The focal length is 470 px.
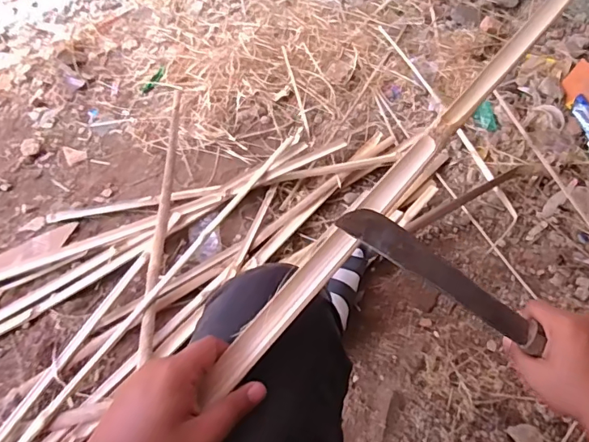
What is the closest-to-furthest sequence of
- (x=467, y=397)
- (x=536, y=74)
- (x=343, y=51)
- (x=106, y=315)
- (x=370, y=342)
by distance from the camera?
(x=467, y=397), (x=370, y=342), (x=106, y=315), (x=536, y=74), (x=343, y=51)

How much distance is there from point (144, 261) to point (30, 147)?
55.4 cm

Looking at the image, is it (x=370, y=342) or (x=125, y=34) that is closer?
(x=370, y=342)

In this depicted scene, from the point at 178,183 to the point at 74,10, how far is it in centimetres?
90.2

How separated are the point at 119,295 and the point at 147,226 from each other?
16.0cm

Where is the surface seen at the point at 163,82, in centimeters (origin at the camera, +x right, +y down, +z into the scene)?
(-35.2, -39.5, 139.9)

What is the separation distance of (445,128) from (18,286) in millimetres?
965

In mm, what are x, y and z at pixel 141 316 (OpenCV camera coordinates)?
(-269, 173, 966)

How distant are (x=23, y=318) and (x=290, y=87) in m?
0.795

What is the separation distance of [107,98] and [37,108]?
18.2 cm

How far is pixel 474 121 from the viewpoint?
1119 millimetres

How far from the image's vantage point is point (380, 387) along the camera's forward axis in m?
0.843

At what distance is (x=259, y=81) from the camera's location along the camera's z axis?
1.333m

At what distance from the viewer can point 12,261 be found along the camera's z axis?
1.134 metres

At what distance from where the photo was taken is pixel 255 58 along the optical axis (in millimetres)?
1364

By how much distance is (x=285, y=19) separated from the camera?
1.499m

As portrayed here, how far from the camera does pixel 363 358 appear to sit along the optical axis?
87.9 centimetres

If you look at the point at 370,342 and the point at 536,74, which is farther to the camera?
the point at 536,74

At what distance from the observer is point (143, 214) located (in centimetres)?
117.4

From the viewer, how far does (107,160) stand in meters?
1.330

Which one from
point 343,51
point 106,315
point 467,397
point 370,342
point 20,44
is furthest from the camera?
point 20,44

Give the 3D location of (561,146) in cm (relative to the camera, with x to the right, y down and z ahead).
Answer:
(65.1, -18.1, 102.9)
